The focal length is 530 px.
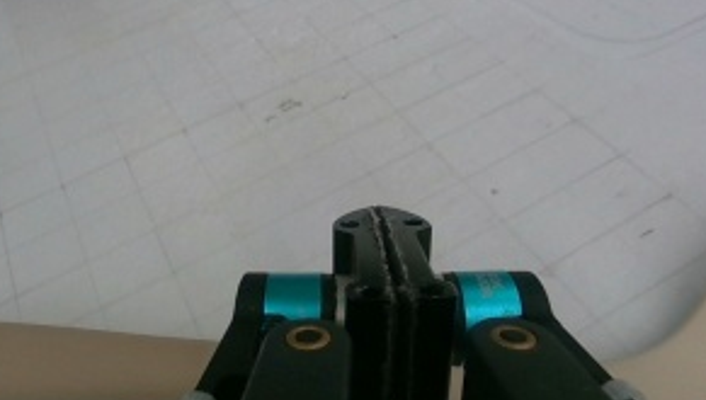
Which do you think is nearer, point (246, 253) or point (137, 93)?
point (246, 253)

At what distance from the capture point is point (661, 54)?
0.20 m

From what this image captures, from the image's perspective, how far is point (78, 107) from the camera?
0.699ft

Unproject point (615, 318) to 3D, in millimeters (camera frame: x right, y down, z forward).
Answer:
(69, 31, 141)

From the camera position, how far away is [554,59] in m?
0.21

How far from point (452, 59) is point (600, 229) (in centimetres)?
8.9

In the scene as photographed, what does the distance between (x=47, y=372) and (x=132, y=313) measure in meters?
0.03

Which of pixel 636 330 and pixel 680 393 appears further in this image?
pixel 636 330

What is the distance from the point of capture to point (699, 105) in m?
0.19

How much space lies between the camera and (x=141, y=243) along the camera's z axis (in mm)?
167

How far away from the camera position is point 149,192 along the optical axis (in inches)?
7.12

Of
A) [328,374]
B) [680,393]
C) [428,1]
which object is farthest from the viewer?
[428,1]

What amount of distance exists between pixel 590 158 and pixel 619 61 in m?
0.05

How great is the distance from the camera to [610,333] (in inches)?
5.44

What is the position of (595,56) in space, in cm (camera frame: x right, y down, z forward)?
(9.0, -5.3, 20.6)

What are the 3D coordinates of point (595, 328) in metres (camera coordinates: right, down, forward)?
(0.063, 0.034, 0.139)

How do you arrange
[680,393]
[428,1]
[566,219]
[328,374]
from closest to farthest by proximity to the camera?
[328,374] → [680,393] → [566,219] → [428,1]

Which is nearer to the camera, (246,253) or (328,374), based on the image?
(328,374)

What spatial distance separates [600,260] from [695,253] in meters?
0.03

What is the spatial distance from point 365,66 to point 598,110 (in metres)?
0.09

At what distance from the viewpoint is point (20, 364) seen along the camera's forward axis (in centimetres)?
12.7

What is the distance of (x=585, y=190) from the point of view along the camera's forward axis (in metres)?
0.17

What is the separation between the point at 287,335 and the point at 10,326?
0.368ft
